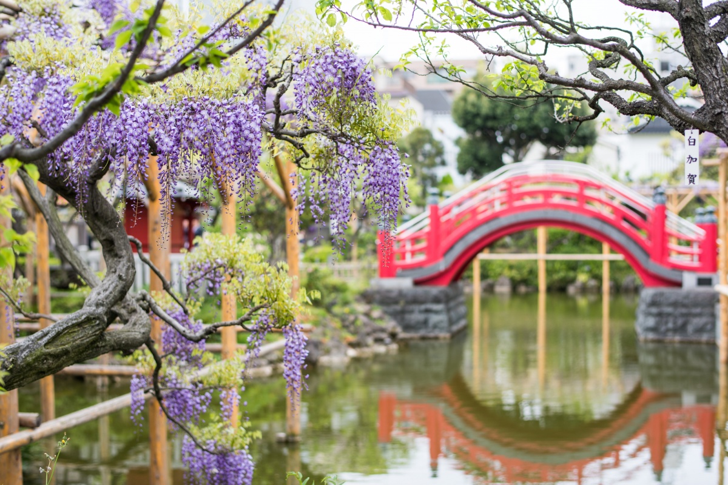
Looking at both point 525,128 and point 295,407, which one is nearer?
point 295,407

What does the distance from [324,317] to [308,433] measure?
176 inches

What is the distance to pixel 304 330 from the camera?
6.27 meters

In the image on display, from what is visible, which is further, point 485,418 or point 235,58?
point 485,418

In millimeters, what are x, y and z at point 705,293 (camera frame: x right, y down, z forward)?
(5135, 770, 11656)

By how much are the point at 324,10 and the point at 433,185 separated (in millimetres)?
20293

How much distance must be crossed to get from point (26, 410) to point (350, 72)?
551cm

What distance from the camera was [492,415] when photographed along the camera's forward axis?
24.3 feet

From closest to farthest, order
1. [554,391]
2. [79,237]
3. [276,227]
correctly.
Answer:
[554,391] < [276,227] < [79,237]

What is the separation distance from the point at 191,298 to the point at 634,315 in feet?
39.9

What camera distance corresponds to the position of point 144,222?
12906mm

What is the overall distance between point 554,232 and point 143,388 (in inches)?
676

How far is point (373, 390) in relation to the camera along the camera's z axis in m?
8.55

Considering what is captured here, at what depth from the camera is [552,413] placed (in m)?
7.43

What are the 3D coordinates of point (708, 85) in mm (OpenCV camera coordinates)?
(1347, -616, 3035)

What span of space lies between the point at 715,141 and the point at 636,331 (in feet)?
12.5

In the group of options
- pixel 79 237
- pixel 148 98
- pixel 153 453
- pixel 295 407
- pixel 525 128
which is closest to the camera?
pixel 148 98

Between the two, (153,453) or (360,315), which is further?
(360,315)

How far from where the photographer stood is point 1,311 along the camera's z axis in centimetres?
475

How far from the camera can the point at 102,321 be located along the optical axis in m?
3.11

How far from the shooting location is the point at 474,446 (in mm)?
6383

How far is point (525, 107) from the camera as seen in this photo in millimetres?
3881

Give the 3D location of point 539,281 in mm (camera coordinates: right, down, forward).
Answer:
(4377, 979, 19406)
